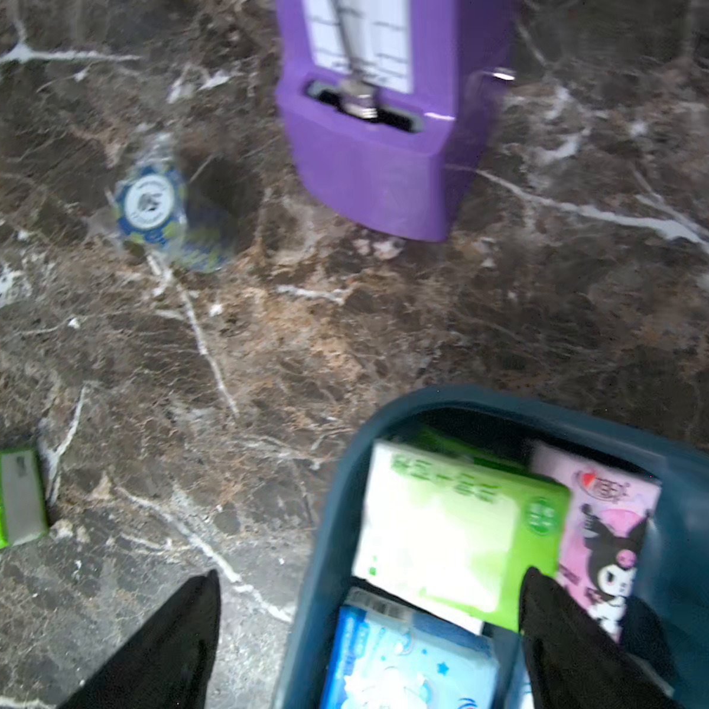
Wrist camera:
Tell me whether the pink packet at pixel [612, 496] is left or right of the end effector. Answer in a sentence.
The side of the gripper that the pink packet at pixel [612, 496] is on is the right.
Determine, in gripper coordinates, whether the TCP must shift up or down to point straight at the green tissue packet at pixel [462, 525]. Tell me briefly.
It's down.
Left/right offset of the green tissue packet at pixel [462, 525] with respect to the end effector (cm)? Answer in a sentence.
Centering the tool tip on the green tissue packet at pixel [462, 525] calls for a sideways translation of 3.5 cm to the right.
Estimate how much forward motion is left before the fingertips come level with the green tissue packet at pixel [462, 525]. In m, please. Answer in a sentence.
The approach depth from the fingertips to the green tissue packet at pixel [462, 525] is about 0.044 m.
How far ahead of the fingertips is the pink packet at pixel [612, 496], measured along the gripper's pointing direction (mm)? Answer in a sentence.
Along the tool axis, the pink packet at pixel [612, 496] sits beyond the tool tip by 64 mm.
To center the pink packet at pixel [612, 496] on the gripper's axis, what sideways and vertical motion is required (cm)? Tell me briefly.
Move 10.3 cm to the right and 3.2 cm down.
